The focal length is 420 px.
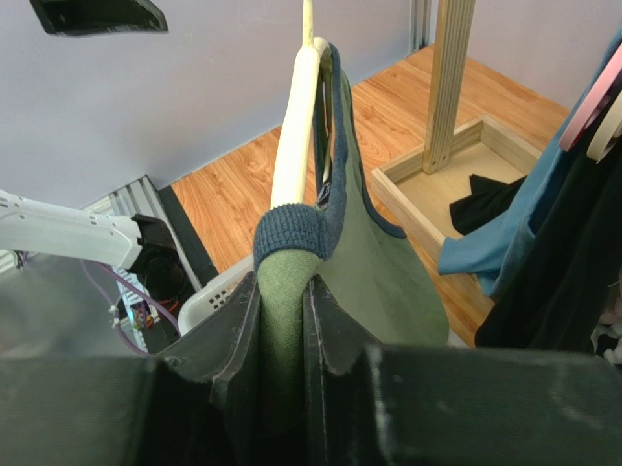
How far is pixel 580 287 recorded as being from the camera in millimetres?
324

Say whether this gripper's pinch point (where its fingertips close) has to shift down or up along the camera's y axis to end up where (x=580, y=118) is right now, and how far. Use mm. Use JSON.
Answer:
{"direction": "up", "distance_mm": 79}

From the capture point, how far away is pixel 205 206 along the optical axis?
0.807 meters

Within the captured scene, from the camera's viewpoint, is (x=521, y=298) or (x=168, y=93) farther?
(x=168, y=93)

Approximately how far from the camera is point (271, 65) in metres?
0.865

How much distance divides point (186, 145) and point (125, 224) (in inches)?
14.39

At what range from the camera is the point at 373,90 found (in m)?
0.931

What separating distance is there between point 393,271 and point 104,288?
64.9 cm

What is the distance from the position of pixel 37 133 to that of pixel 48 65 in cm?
12.9

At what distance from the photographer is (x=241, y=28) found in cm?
78.7

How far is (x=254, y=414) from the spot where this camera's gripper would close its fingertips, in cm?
5.4

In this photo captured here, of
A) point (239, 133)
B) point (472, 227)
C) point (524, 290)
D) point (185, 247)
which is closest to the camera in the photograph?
point (524, 290)

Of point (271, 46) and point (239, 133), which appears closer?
point (271, 46)

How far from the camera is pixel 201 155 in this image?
91.6cm

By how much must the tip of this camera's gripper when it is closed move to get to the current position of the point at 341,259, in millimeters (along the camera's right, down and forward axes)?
(23, -6, 15)

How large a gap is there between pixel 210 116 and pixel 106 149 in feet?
0.721

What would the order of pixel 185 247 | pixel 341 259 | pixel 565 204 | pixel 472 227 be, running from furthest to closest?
pixel 185 247 → pixel 472 227 → pixel 565 204 → pixel 341 259

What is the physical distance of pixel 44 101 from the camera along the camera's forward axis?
687 mm

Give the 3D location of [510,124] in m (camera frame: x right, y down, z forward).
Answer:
(0.372, -0.203, 0.804)

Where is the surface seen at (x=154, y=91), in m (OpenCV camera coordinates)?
(-0.300, -0.271, 0.776)

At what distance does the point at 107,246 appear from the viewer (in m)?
0.538

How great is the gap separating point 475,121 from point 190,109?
54.5 centimetres

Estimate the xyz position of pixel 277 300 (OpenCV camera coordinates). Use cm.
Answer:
(-1.0, 1.9, 11.7)

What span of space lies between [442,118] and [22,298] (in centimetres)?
81.5

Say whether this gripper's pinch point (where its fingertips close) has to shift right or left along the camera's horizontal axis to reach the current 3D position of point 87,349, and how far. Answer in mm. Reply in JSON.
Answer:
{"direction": "left", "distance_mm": 356}

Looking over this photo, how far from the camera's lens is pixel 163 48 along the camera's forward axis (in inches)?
29.04

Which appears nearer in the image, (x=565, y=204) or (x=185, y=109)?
(x=565, y=204)
